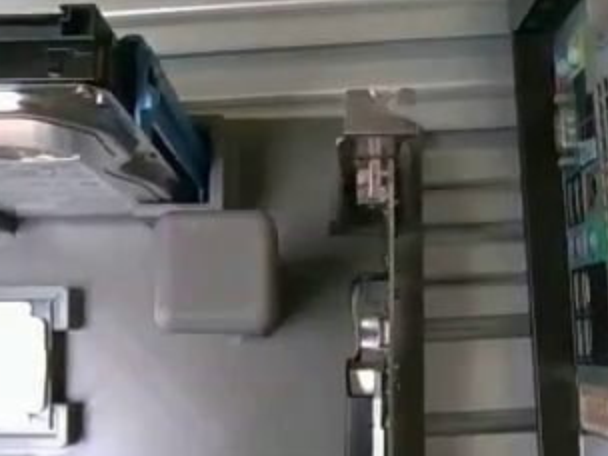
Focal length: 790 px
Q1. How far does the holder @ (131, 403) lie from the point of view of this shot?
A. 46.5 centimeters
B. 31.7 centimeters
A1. B.

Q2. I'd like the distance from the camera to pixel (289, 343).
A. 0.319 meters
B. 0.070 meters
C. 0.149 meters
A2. A.

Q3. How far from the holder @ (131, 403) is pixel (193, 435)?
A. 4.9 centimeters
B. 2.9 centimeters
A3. B.

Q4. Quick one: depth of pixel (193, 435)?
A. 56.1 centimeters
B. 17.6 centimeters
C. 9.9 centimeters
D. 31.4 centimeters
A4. D.

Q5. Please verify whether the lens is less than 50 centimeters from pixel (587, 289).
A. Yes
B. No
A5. A.

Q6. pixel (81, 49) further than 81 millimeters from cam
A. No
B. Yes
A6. B.

